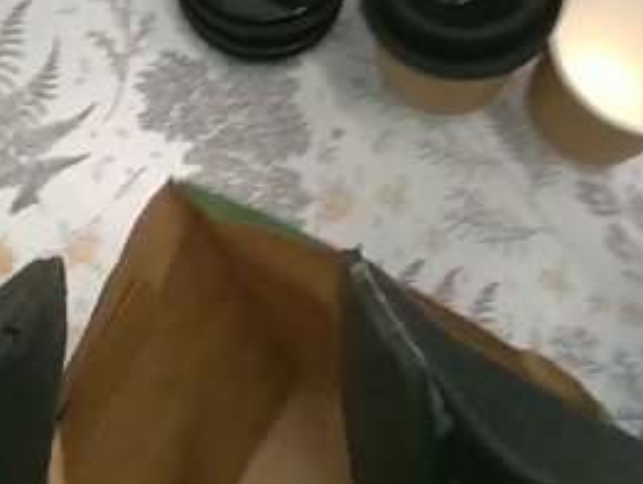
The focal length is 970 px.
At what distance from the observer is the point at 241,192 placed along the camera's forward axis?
1.610 ft

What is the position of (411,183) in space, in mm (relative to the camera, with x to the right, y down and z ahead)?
(44, -31, 499)

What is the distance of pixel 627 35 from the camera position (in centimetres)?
43.6

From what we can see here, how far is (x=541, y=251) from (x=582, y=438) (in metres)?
0.421

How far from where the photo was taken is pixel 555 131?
1.566 ft

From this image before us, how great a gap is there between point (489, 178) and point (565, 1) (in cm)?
11.3

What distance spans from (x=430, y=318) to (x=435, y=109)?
37.6 cm

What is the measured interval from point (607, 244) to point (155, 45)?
0.252 m

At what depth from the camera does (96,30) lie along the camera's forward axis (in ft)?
1.649

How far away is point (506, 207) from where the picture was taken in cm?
50.0

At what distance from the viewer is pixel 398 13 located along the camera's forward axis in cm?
40.6

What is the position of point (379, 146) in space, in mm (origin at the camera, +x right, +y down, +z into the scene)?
(29, -50, 502)

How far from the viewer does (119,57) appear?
0.501 m

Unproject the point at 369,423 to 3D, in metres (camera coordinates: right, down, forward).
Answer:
(0.006, 0.022, 0.125)

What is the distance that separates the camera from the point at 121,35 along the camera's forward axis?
0.504 m

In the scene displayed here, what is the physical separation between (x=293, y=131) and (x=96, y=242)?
0.379ft

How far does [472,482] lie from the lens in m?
0.078
